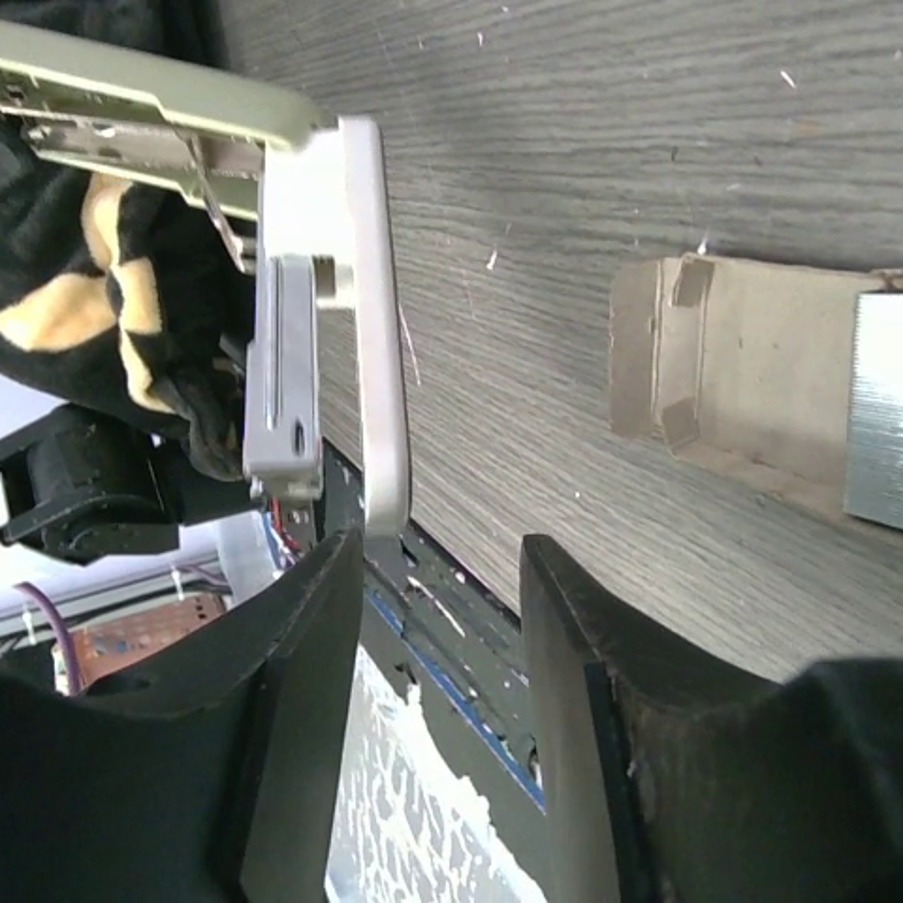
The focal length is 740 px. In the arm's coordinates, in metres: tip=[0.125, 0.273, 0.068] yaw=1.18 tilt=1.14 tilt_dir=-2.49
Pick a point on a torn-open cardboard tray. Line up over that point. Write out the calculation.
Torn-open cardboard tray: at (730, 348)
Going straight down, the gripper lands at: (656, 491)
Gap right in the image ≈ 0.018 m
Gap up in the image ≈ 0.038 m
Image right, in the arm's axes = (cos(yaw), sin(yaw)) = (cos(1.18), sin(1.18)) = (0.381, 0.925)
Image up, in the arm's axes = (-sin(yaw), cos(yaw)) = (-0.925, 0.381)
Move = gap right × image right + gap up × image up = 0.018 × (0.381, 0.925) + 0.038 × (-0.925, 0.381) = (-0.028, 0.031) m
New position = tip + move = (0.125, 0.273) + (-0.028, 0.031) = (0.097, 0.304) m
Distance to move = √((-0.028)² + 0.031²) = 0.042 m
Lined up already (within 0.02 m)? 0.042 ≥ 0.02, so no
